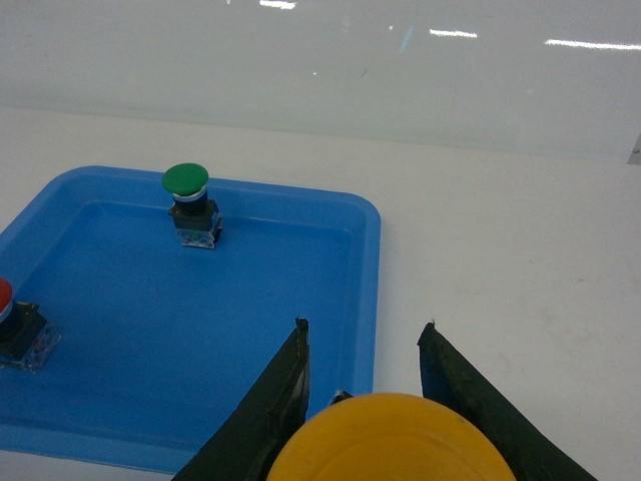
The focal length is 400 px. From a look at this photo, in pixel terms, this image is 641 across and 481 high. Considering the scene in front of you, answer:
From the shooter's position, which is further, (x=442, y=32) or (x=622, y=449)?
(x=442, y=32)

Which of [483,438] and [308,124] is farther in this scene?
[308,124]

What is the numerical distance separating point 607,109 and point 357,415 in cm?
59.4

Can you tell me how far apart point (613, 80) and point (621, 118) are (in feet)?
0.17

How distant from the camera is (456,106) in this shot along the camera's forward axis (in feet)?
1.70

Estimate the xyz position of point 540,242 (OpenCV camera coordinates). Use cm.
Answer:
(21.9, -0.9, 41.4)

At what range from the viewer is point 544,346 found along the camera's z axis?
332 mm

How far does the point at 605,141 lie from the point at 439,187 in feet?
0.82

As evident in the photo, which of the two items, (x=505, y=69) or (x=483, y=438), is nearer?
(x=483, y=438)

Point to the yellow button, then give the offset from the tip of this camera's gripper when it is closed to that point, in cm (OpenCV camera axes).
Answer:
(391, 441), offset (0.1, 0.6, -4.0)

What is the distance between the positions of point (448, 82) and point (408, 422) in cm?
51.9

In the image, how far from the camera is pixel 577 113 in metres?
0.51

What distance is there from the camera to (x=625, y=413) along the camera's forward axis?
0.30 meters

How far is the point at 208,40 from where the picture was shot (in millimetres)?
500

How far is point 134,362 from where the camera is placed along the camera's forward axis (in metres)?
0.31

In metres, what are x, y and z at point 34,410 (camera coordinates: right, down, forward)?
(-0.204, 0.111, 0.280)

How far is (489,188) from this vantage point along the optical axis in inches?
18.46

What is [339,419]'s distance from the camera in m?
0.07
